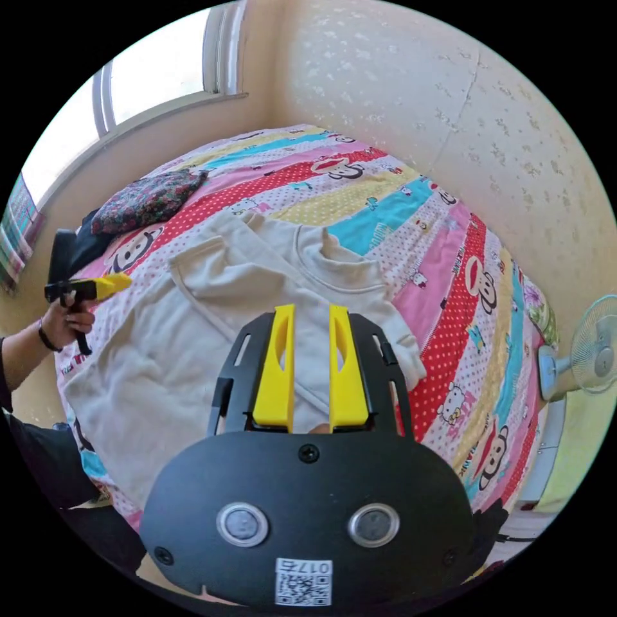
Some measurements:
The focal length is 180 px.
| depth diff the spot at pixel x=320, y=365 - the spot at pixel x=227, y=394 | 15.7 centimeters. |
| depth diff the spot at pixel x=351, y=238 - the spot at pixel x=335, y=288 | 6.0 centimeters. |
| depth diff the spot at pixel x=368, y=257 - the spot at pixel x=206, y=297 | 7.7 centimeters. |
| the spot at pixel x=191, y=347 z distance from camera | 21.2 centimeters. |
| d(the spot at pixel x=320, y=365, the spot at pixel x=227, y=394) | 16.7 centimeters. |
